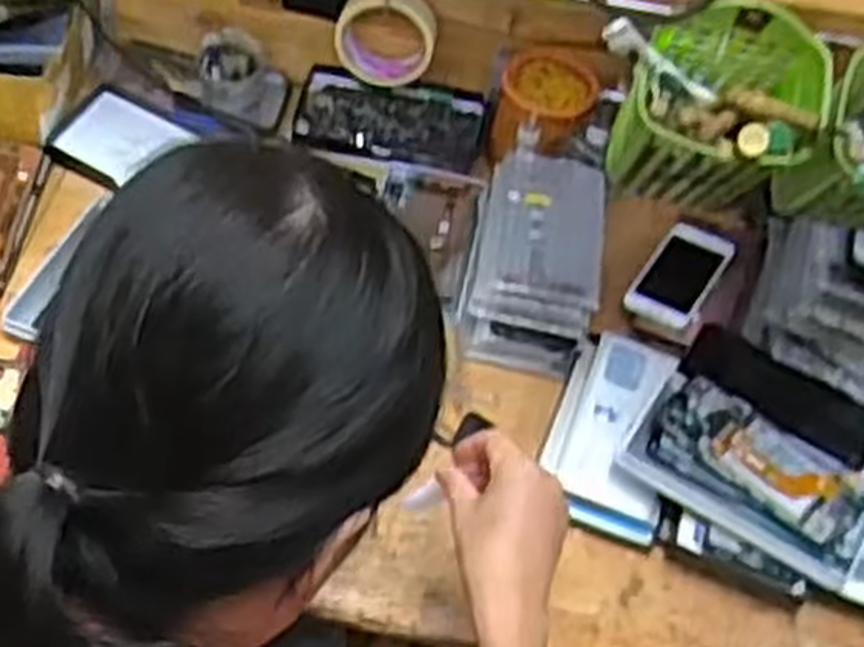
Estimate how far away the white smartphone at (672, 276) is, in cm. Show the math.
Opposite edges: (707, 230), (651, 323)
Physical span parallel to the image plane ≈ 9.2 cm
Span in pixels = √((707 - 651)² + (323 - 230)²) = 109 px
Focal length ≈ 1170 px
Depth = focal length × physical span / span in pixels = 1170 × 9.2 / 109 = 98.8 cm
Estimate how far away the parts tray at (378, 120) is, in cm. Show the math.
Opposite edges: (298, 103), (487, 137)
Physical span parallel to the image plane ≈ 18.3 cm
Span in pixels = √((487 - 298)² + (137 - 103)²) = 192 px
Depth = focal length × physical span / span in pixels = 1170 × 18.3 / 192 = 111.5 cm
